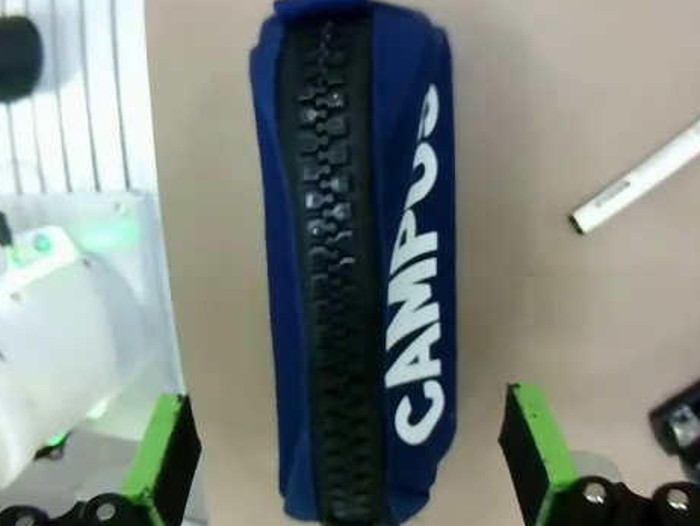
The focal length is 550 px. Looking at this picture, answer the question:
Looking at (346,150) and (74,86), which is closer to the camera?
(346,150)

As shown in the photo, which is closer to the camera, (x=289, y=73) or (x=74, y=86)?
(x=289, y=73)

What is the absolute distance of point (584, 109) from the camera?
216 mm

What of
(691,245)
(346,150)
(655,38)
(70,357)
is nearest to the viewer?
(346,150)

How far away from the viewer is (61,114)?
406mm

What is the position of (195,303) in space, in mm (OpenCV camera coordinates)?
(-79, 21, 274)

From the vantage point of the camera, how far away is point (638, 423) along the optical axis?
25.7 centimetres

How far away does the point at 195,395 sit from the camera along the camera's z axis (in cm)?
29.3

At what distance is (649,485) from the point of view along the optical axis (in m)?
0.268

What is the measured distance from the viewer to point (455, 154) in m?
0.231

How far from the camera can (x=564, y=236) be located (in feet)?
0.769

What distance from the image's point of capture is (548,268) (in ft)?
0.787

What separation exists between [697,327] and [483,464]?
134mm

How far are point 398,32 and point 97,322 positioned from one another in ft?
1.107

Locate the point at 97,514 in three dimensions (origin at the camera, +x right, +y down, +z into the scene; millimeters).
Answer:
(-48, 49, 92)

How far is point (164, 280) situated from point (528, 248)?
0.309 metres

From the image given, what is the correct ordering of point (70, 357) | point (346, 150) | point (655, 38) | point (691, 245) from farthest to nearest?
point (70, 357), point (691, 245), point (655, 38), point (346, 150)

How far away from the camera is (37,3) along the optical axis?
1.239 feet

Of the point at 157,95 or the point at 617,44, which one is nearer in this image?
the point at 617,44

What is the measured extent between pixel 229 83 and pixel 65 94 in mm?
248

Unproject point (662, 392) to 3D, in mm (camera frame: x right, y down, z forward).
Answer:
(163, 66, 249)

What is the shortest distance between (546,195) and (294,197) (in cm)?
12.4

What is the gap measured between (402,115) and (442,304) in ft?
0.328
